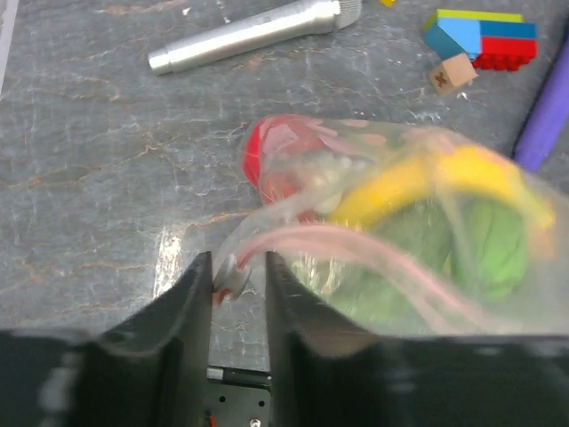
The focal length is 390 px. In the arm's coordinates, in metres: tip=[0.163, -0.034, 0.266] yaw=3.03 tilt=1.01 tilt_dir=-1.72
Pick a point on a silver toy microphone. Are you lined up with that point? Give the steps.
Silver toy microphone: at (276, 30)
Going straight down, the gripper lands at: (228, 263)
Error right in the image ~ 0.050 m
Error up in the image ~ 0.242 m
Image right, in the arm's axes = (cos(yaw), sin(yaw)) = (cos(3.03), sin(3.03)) = (-0.994, 0.111)
Image up, in the arm's axes = (-sin(yaw), cos(yaw)) = (-0.111, -0.994)
Move = error right * image right + error up * image up = 0.050 * (-0.994, 0.111) + 0.242 * (-0.111, -0.994) = (-0.077, -0.235) m
Goal = tip + move = (0.163, -0.034) + (-0.077, -0.235) = (0.086, -0.269) m
Distance to move = sqrt((-0.077)**2 + (-0.235)**2) = 0.247 m
Lined up (within 0.02 m)? 0.247 >= 0.02, so no
